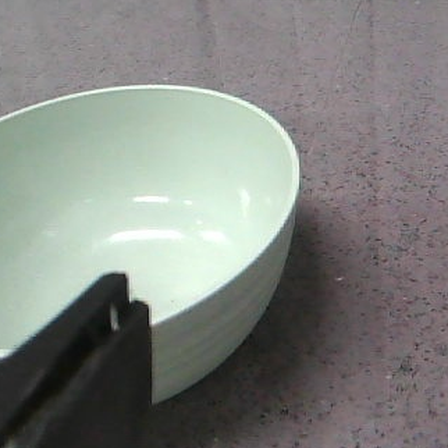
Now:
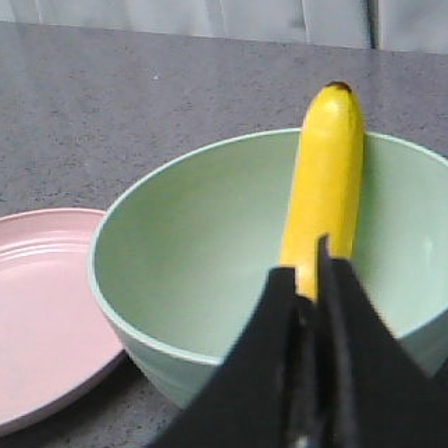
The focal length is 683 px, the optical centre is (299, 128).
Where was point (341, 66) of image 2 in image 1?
[168, 16]
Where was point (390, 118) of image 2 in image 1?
[219, 68]
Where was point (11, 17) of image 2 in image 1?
out of view
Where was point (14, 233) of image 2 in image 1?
out of view
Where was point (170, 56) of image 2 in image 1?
out of view
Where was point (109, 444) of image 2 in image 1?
out of view
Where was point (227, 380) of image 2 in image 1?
on the gripper
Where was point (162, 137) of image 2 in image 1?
out of view
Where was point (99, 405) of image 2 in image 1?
out of view
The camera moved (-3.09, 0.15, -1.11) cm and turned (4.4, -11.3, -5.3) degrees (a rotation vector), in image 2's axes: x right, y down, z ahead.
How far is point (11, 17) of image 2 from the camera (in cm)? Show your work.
Match in image 1: out of view, so can't triangulate
Depth ≈ 105.3 cm
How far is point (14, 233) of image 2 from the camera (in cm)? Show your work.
Match in image 1: out of view, so can't triangulate
Depth ≈ 49.8 cm
